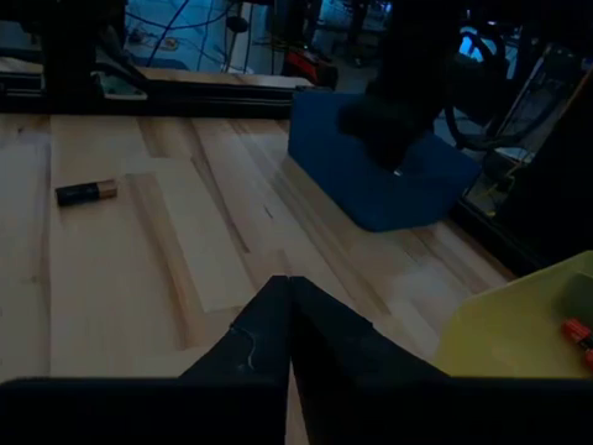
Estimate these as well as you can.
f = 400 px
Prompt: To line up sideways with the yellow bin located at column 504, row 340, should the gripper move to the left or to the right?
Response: right

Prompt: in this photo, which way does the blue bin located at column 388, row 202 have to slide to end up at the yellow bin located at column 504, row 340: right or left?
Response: right

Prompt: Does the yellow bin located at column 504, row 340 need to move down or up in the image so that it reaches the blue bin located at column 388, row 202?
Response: up

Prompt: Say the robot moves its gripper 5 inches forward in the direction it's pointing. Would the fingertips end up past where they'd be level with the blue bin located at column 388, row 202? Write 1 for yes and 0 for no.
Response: 0

